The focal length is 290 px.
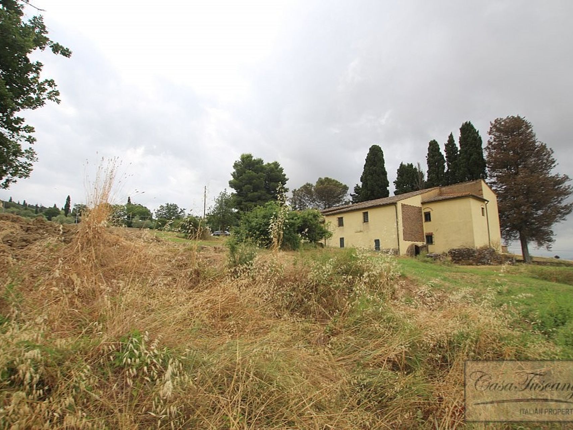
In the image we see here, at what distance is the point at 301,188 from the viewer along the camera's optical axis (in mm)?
46775

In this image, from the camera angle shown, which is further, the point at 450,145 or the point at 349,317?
the point at 450,145

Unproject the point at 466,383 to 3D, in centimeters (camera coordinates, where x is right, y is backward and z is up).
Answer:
(170, -279, -160)

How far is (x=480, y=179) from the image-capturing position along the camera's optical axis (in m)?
23.9

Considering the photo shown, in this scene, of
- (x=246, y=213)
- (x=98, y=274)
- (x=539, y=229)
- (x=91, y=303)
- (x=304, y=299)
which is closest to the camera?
(x=91, y=303)

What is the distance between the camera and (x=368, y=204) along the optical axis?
23035 mm

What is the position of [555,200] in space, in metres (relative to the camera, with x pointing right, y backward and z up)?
(22.37, -24.75, 1.17)

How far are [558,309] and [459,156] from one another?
29810 millimetres

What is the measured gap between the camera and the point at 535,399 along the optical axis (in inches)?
108

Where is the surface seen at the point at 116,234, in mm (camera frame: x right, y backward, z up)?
(-2594, -4286, -303)

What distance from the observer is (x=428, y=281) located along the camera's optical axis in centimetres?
645

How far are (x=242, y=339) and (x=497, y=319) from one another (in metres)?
3.30

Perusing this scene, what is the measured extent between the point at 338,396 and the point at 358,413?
0.19m

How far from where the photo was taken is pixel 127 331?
2.22 meters

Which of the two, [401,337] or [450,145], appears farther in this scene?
[450,145]

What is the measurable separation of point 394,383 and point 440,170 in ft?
111

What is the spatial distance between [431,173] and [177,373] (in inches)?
1381

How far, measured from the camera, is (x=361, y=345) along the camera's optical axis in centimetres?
326

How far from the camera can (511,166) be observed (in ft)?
88.1

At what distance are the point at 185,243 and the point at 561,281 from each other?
12.8 meters

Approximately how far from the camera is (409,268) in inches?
336

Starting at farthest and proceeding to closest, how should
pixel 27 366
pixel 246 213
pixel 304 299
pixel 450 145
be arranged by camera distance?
pixel 450 145
pixel 246 213
pixel 304 299
pixel 27 366
